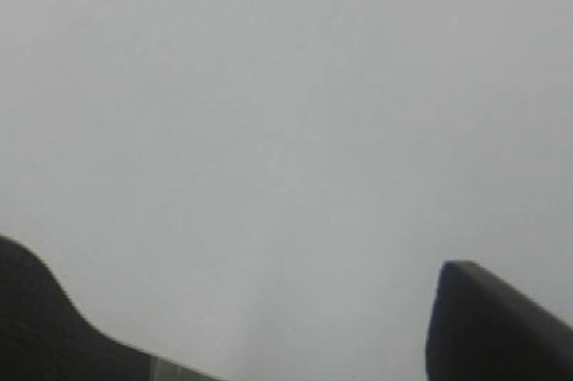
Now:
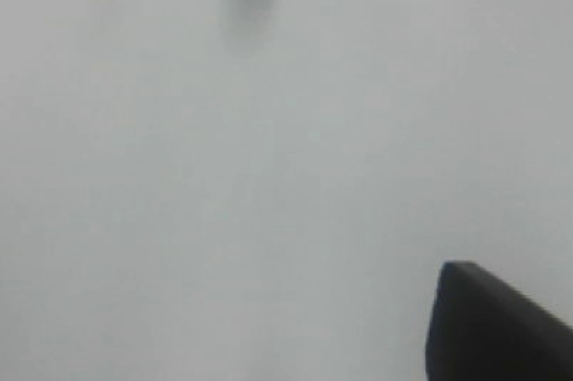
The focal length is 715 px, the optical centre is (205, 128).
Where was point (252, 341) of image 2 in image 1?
[340, 276]
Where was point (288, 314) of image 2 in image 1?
[384, 255]
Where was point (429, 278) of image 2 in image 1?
[548, 249]
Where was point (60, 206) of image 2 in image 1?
[160, 92]
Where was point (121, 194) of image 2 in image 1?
[226, 90]
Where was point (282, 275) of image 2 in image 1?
[385, 213]
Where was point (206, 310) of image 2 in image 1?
[297, 233]
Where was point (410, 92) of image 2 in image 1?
out of view
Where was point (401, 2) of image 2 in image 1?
out of view
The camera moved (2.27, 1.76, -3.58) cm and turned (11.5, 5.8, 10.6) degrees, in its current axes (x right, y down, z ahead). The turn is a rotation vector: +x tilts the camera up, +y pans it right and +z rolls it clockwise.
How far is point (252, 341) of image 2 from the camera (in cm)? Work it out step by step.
Match in image 1: (340, 276)
Lens distortion: small
Without the rotation = (340, 276) rotated by (-11.5, -5.8, -10.6) degrees = (312, 407)
Disparity in y = 407 − 341 = 66 px
Pixels from centre = 407 − 128 = 279 px
Depth = (focal length × move down − pixels from centre × move ahead) ÷ disparity = (715 × 1.76 − 279 × (-3.58)) ÷ 66 = (1258.4 − (-998.82)) ÷ 66 = 2257.22 ÷ 66 = 34.2 cm
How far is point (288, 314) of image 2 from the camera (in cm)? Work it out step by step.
Match in image 1: (384, 255)
Lens distortion: small
Without the rotation = (384, 255) rotated by (-11.5, -5.8, -10.6) degrees = (351, 375)
Disparity in x = 351 − 288 = 63 px
Pixels from centre = 351 − 205 = 146 px
Depth = (focal length × move right − pixels from centre × move ahead) ÷ disparity = (715 × 2.27 − 146 × (-3.58)) ÷ 63 = (1623.05 − (-522.68)) ÷ 63 = 2145.73 ÷ 63 = 34.1 cm
